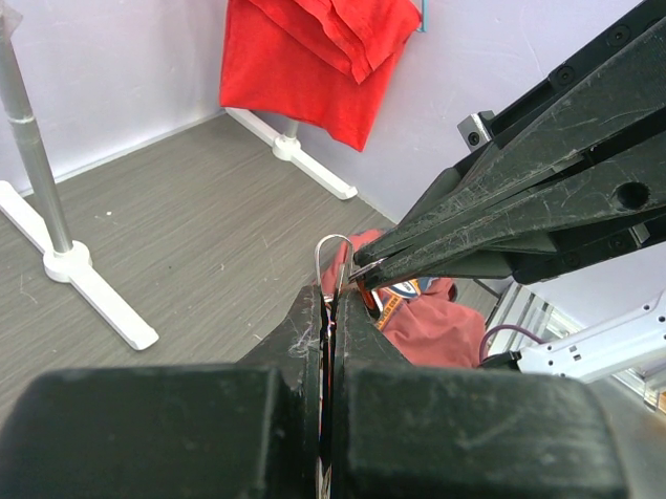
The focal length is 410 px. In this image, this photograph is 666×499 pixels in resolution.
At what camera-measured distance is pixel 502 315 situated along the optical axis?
750 mm

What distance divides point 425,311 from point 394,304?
0.174ft

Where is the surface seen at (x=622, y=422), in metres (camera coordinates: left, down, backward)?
(-0.486, 0.291, -0.679)

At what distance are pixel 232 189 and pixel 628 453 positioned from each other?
31.82 inches

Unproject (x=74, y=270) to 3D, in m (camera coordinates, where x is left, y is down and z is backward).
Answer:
(0.361, 0.030, -0.569)

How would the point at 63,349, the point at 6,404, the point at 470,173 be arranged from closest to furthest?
the point at 470,173 → the point at 6,404 → the point at 63,349

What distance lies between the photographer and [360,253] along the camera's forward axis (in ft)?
0.43

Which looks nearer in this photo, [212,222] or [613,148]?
[613,148]

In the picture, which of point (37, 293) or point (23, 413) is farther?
point (37, 293)

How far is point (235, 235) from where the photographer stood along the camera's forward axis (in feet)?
2.35

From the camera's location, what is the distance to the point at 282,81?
0.74m

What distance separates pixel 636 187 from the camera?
114 mm

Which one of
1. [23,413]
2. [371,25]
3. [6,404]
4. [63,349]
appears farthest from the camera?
[371,25]

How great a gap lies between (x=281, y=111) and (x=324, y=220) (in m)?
0.22

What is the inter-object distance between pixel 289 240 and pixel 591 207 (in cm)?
64.0

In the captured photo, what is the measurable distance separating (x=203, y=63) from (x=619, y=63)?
0.84m

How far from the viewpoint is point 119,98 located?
71.2 centimetres

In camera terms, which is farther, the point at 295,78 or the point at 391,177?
the point at 391,177

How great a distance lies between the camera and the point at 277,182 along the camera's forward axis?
2.708 ft

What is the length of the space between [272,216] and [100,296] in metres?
0.32

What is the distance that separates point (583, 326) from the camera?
2.567 ft

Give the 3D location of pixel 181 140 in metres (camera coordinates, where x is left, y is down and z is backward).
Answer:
(0.307, -0.220, -0.830)

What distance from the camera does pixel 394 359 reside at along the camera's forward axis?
84mm
